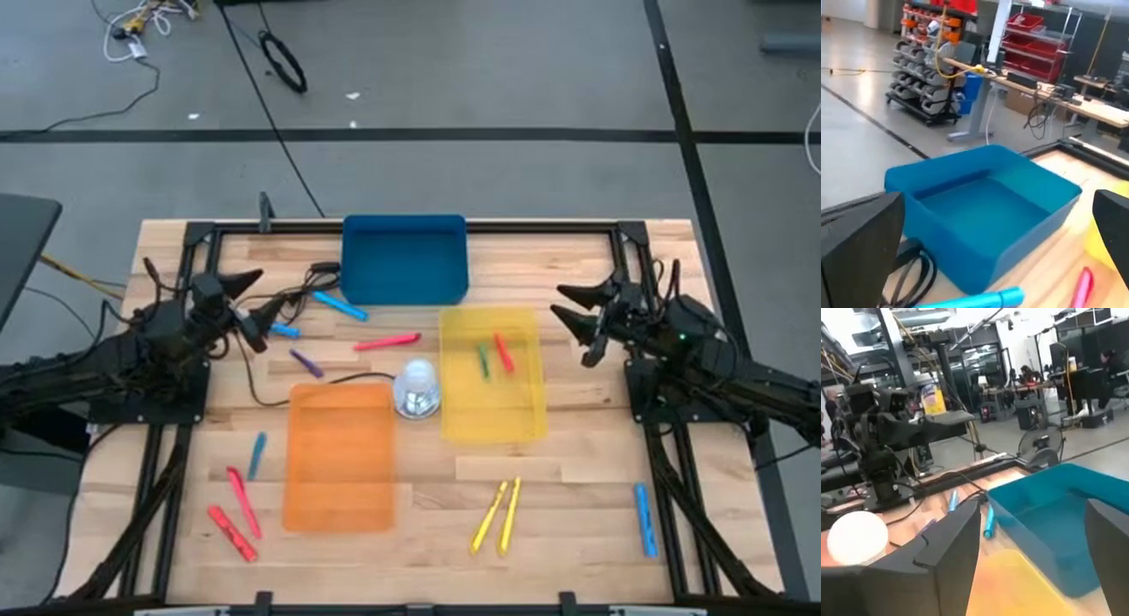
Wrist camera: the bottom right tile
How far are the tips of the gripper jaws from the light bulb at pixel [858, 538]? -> 24.6 centimetres
